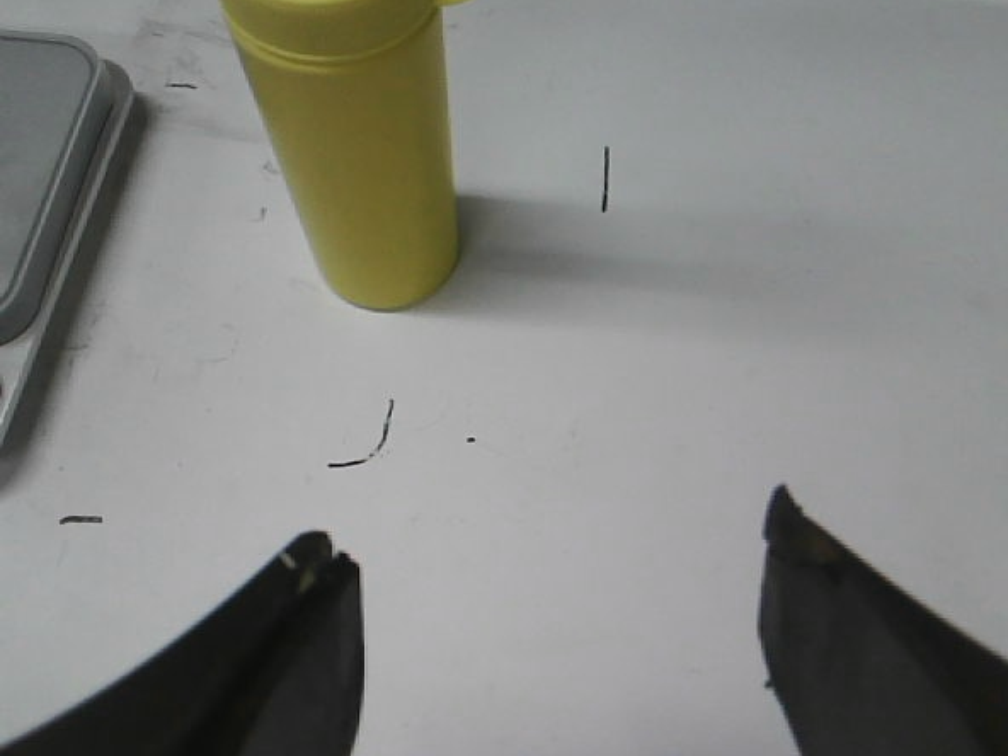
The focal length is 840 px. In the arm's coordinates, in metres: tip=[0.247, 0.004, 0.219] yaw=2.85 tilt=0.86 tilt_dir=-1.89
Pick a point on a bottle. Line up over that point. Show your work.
Bottle: pixel (337, 45)
Where the gripper would land: (543, 725)
Error right in the image ≈ -0.055 m
Error up in the image ≈ 0.156 m
Image right, in the arm's axes = (cos(yaw), sin(yaw)) = (cos(2.85), sin(2.85)) = (-0.958, 0.287)
Image up, in the arm's axes = (-sin(yaw), cos(yaw)) = (-0.287, -0.958)
Move = error right × image right + error up × image up = -0.055 × (-0.958, 0.287) + 0.156 × (-0.287, -0.958) = (0.008, -0.165) m
Target = tip + move = (0.247, 0.004) + (0.008, -0.165) = (0.255, -0.161) m
Distance to move = √(0.008² + (-0.165)²) = 0.165 m
Lined up to begin with (within 0.02 m)? 0.165 ≥ 0.02, so no
